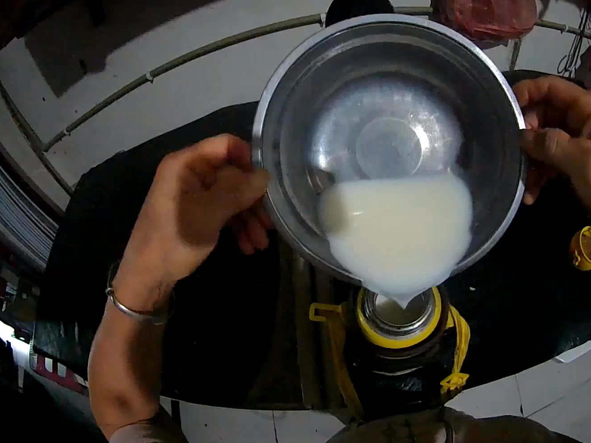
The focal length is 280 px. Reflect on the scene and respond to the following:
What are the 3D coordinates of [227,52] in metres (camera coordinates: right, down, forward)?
(-0.212, -0.475, 0.667)

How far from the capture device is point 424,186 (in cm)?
20.0

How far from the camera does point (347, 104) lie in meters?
0.21

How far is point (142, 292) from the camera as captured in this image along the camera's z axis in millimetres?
155

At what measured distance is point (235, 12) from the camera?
1.899 ft

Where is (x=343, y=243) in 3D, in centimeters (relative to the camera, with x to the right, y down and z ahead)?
(3.4, 1.6, 19.6)

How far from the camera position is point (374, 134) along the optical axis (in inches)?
8.26

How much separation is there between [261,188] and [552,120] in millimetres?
199

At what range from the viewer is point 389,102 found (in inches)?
7.86

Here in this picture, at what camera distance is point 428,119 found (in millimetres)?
196

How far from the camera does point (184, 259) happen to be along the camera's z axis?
0.15m

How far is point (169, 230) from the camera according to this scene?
0.14 meters

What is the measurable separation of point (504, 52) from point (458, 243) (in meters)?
0.90

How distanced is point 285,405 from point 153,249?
11.81 inches

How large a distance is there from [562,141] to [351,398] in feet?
1.09

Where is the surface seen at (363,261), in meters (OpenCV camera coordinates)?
(0.046, 0.028, 0.185)
